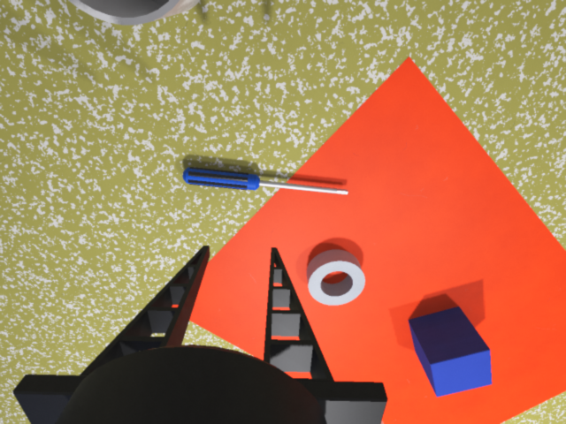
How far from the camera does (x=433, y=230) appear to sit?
1.004 ft

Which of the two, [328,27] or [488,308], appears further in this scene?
[488,308]

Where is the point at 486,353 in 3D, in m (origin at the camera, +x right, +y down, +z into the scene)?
(0.198, 0.138, 0.306)

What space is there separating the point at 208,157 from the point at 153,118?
5.1cm

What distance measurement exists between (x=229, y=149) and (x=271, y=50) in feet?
0.268

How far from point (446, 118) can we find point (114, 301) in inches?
14.27

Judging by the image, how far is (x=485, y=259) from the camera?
32.5 cm

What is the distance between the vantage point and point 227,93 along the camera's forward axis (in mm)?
241

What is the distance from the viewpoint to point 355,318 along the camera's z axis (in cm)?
35.8

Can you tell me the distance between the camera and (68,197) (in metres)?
0.277

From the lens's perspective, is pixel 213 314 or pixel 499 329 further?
pixel 499 329

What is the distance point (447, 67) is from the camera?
23.8cm

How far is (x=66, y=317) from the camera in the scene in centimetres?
34.2

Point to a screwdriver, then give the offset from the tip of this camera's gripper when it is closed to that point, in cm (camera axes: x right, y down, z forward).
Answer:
(243, 181), offset (-1.0, -4.6, 9.2)

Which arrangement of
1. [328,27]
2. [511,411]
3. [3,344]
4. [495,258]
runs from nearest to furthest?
1. [328,27]
2. [495,258]
3. [3,344]
4. [511,411]

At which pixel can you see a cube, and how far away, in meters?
(451, 352), 0.314 meters

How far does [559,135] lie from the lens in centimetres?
26.6

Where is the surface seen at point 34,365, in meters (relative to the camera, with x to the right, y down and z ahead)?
(-0.295, 0.182, 0.376)

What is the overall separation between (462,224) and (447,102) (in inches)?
4.76
